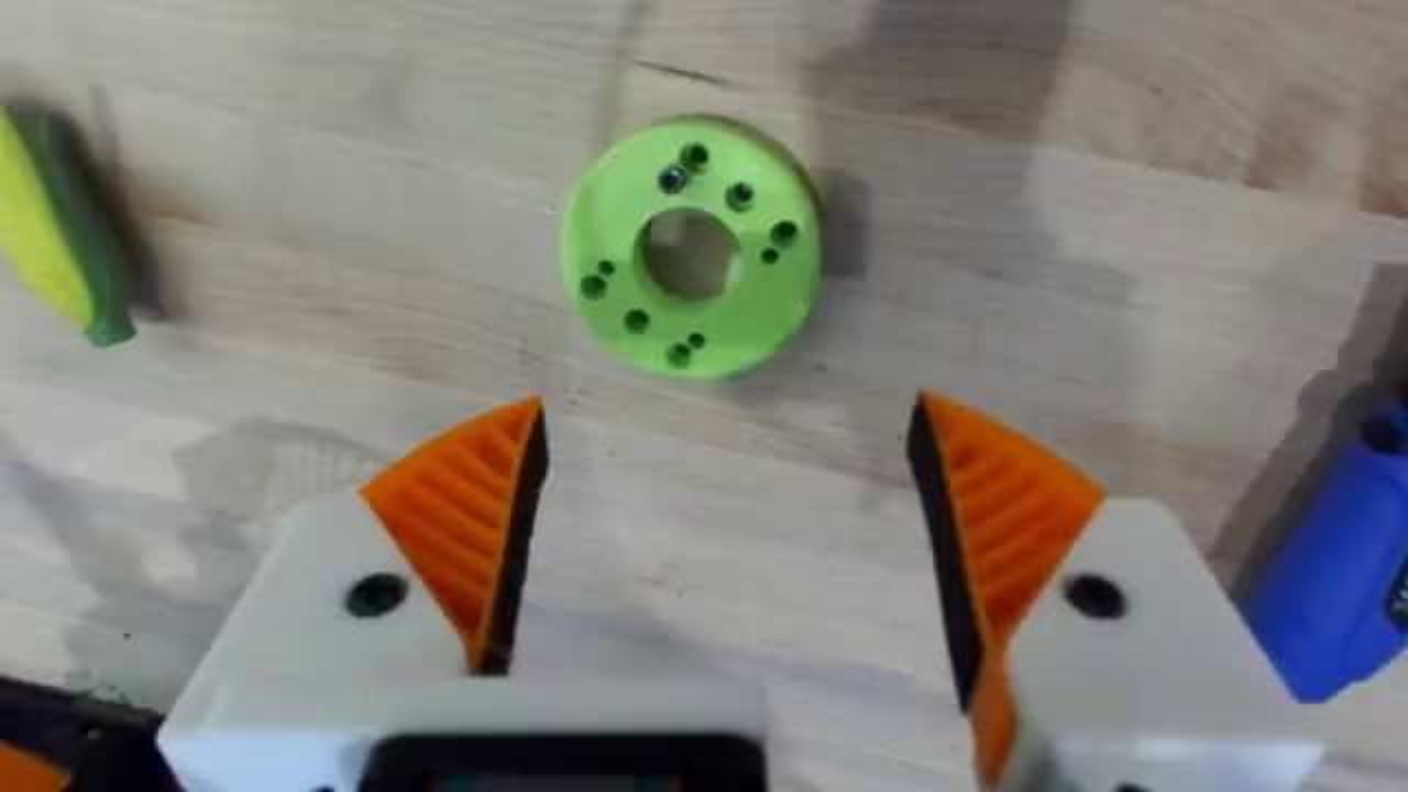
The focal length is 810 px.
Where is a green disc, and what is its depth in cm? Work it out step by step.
Location: (691, 163)
Edge pixels: (690, 119), (690, 377)
Size in the image = 377 − 119 = 258 px
Physical size ≈ 8.7 cm
Depth = focal length × physical size / size in the image = 810 × 8.7 / 258 = 27.3 cm
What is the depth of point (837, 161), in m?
0.270
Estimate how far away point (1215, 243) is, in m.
0.265
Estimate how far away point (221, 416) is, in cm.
34.9
